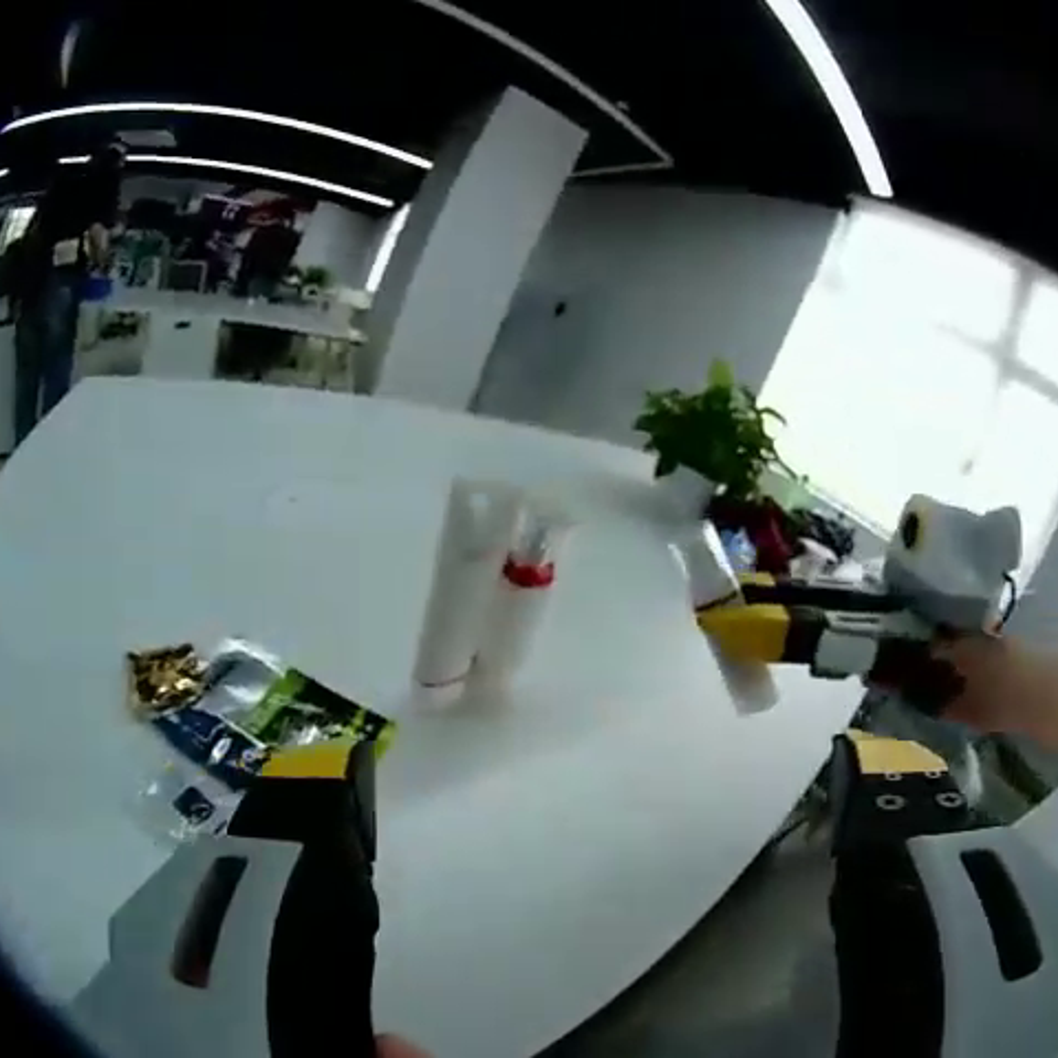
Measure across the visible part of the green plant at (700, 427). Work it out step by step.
Physical span: about 30.9 cm
Edges: (661, 390), (757, 482)
Span in the image = sqrt((757 - 661)^2 + (482 - 390)^2) = 133 px
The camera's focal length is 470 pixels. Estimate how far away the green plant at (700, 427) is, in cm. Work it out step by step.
Distance = focal length * physical span / span in the image = 470 * 30.9 / 133 = 109.2 cm
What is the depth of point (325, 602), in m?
0.374
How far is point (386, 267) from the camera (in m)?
2.354
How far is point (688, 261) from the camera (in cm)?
244.6
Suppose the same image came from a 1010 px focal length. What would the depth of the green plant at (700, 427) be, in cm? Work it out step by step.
Distance = focal length * physical span / span in the image = 1010 * 30.9 / 133 = 234.7 cm
